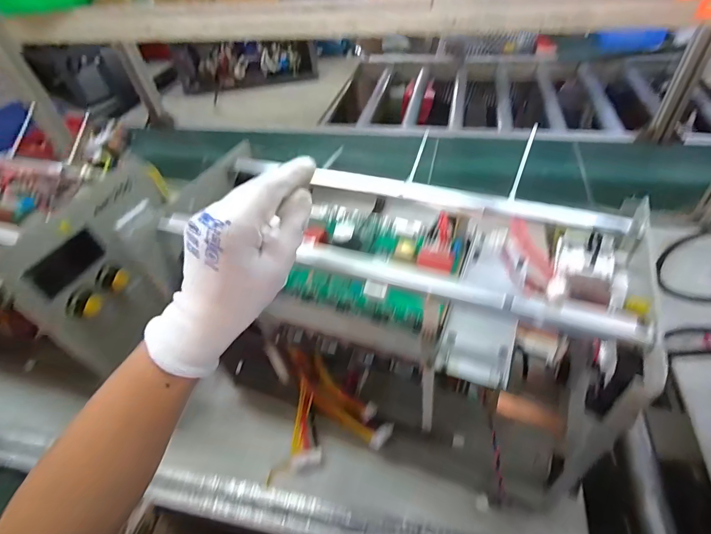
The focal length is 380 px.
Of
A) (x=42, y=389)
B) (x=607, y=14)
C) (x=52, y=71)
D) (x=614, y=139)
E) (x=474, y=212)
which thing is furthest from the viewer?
(x=52, y=71)

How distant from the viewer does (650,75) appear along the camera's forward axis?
1399 millimetres

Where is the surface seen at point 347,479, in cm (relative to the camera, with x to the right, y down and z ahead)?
(-0.9, 27.7, 50.4)

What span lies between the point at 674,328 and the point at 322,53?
167.5 cm

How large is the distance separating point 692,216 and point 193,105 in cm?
152.3

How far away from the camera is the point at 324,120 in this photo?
1322mm

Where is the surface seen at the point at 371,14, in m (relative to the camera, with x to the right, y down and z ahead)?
(0.031, -0.459, 0.691)

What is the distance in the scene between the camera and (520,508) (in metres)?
0.447

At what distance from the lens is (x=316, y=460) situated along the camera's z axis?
515mm

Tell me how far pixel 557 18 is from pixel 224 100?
1217 mm

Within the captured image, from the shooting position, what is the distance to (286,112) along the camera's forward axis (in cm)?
145.5

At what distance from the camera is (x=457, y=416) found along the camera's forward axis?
488mm

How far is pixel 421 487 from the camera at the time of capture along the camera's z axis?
476mm

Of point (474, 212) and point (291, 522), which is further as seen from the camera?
point (291, 522)

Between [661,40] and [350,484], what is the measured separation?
176.7cm

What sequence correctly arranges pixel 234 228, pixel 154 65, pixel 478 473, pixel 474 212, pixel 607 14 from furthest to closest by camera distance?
pixel 154 65 > pixel 607 14 > pixel 478 473 > pixel 474 212 > pixel 234 228

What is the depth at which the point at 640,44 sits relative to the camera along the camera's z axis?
133.4 cm

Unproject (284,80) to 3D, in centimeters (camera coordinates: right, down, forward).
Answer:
(-28.1, -75.0, 155.7)

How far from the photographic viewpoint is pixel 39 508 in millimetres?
285

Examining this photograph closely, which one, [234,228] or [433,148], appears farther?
[433,148]

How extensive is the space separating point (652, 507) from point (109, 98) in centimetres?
207.6

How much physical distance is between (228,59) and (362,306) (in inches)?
61.59

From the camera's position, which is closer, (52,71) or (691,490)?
(691,490)
